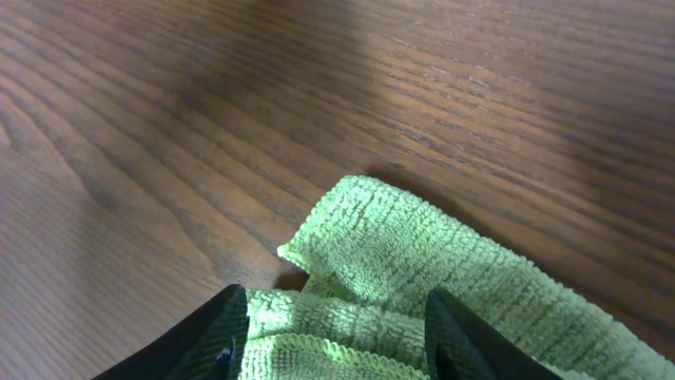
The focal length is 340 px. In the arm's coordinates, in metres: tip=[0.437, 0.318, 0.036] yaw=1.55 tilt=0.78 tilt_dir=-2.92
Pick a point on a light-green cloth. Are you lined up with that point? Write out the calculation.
Light-green cloth: at (378, 246)
Going straight down, the gripper lands at: (344, 313)
Error right in the image: about 0.012 m
Error up in the image: about 0.021 m
Image right, in the arm's axes = (cos(yaw), sin(yaw)) = (cos(1.55), sin(1.55)) = (0.021, 1.000)
Image up, in the arm's axes = (-sin(yaw), cos(yaw)) = (-1.000, 0.021)
Move = error right * image right + error up * image up = 0.012 * (0.021, 1.000) + 0.021 * (-1.000, 0.021) = (-0.021, 0.012) m
Goal = tip + move = (0.437, 0.318) + (-0.021, 0.012) = (0.416, 0.330) m
Length of the move = sqrt((-0.021)^2 + 0.012^2) = 0.024 m
Lined up (within 0.02 m)? 0.024 >= 0.02, so no
